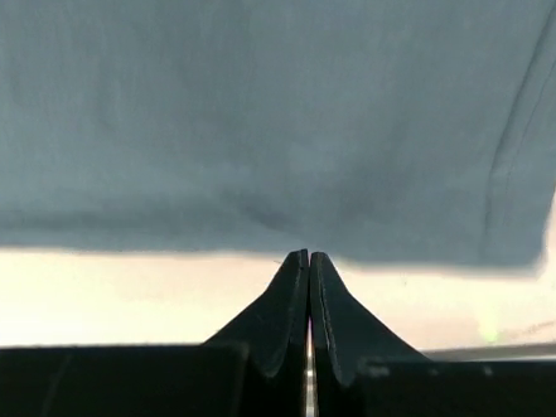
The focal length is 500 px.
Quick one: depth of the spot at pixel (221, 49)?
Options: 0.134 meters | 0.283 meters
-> 0.134 meters
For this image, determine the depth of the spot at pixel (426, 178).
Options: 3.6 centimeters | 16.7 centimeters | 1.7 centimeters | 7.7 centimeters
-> 16.7 centimeters
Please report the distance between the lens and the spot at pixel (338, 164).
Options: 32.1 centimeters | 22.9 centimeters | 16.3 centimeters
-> 16.3 centimeters
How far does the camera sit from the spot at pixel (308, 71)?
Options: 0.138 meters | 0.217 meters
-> 0.138 meters
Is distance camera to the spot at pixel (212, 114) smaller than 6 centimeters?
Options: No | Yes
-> No
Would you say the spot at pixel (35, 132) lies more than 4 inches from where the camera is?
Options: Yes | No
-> Yes
